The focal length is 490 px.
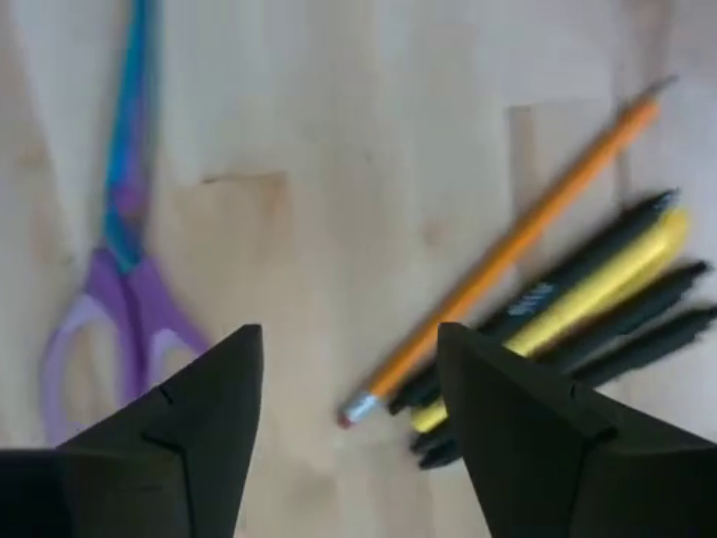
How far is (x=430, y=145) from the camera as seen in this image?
7.65 inches

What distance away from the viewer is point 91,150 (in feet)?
0.588

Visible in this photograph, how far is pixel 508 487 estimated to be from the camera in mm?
80

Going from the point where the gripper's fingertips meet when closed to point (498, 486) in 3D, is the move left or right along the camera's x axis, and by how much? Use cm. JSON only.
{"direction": "right", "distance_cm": 2.2}

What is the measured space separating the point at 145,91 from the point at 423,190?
0.113 meters

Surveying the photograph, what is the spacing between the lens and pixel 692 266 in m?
0.214

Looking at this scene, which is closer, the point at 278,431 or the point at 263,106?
the point at 263,106

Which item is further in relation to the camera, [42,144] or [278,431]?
[278,431]

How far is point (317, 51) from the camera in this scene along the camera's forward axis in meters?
0.182

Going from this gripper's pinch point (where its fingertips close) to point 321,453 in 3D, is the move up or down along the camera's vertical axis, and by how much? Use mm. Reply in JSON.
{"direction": "down", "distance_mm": 64}

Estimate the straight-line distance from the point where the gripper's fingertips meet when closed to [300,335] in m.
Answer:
0.098

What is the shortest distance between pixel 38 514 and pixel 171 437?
2.6 centimetres

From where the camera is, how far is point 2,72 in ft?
0.557

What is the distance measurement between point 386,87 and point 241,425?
5.77 inches

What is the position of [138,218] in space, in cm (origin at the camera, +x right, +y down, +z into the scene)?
(-8.7, -2.0, 18.5)

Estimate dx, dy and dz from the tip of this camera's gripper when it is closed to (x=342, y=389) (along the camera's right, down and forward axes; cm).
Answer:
(-0.8, 3.4, 10.2)

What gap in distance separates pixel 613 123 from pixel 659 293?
73 millimetres

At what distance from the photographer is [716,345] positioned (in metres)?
0.227

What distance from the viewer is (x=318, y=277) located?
0.200 m

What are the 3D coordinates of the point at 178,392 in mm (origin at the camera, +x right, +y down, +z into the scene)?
(-26, 18, 69)

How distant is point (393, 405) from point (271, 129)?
125 mm

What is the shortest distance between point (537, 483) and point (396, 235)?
136 millimetres

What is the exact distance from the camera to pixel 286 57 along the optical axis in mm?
181

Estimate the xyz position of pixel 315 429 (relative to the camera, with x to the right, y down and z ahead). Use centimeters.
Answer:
(-1.9, 7.1, 21.4)

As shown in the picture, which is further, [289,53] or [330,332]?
[330,332]
